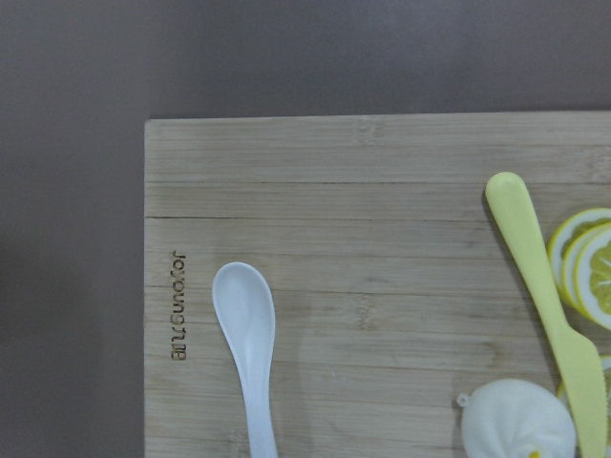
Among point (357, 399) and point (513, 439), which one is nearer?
point (513, 439)

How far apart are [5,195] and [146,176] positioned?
0.376 feet

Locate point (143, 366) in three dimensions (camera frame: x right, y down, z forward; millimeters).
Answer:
(-111, 95, 301)

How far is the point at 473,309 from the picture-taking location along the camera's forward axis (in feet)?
0.855

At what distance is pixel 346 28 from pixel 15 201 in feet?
0.845

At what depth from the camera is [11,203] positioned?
0.312 metres

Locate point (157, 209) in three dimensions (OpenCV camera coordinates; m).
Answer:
(-0.096, -0.012, 0.284)

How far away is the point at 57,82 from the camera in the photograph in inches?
12.10

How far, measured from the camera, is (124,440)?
0.303 metres

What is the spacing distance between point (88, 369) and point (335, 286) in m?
0.184

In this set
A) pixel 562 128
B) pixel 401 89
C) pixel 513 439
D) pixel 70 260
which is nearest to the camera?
pixel 513 439

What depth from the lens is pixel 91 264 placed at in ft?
1.002

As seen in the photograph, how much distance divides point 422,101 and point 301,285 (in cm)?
13.9

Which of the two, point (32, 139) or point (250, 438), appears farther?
point (32, 139)

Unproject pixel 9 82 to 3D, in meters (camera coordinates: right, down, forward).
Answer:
(-0.211, -0.103, 0.312)

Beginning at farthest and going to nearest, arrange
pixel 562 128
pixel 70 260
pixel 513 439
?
pixel 70 260 → pixel 562 128 → pixel 513 439

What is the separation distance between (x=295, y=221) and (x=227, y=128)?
0.240ft

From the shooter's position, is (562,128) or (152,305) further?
(152,305)

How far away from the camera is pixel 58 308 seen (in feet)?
1.011

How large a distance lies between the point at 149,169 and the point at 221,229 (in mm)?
61

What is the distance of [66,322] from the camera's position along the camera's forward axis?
308 millimetres

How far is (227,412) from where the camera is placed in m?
0.280

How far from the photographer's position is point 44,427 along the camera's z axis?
310 millimetres
